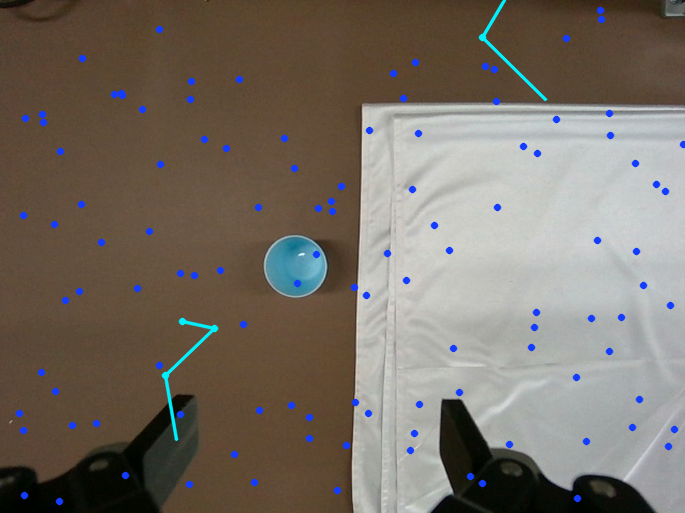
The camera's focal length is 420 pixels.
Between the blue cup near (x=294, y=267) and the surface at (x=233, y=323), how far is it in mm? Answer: 120
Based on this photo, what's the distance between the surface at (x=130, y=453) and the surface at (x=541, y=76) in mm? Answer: 635
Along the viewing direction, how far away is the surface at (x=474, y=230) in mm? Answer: 577
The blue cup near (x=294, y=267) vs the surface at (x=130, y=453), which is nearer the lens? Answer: surface at (x=130, y=453)
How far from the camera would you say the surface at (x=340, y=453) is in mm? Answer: 602
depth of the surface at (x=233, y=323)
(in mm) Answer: 597
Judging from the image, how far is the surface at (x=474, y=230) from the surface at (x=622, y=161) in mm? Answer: 222
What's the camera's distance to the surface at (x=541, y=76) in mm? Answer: 564
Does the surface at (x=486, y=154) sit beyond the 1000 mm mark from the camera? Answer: No.
